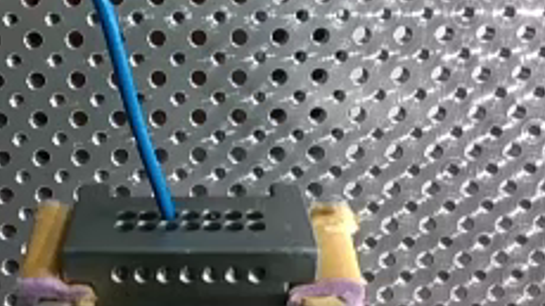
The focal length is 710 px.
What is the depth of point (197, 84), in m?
0.36
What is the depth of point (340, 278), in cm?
11.5
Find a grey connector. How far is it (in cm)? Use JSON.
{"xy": [188, 240], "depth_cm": 11.4}
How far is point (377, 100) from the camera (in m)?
0.36
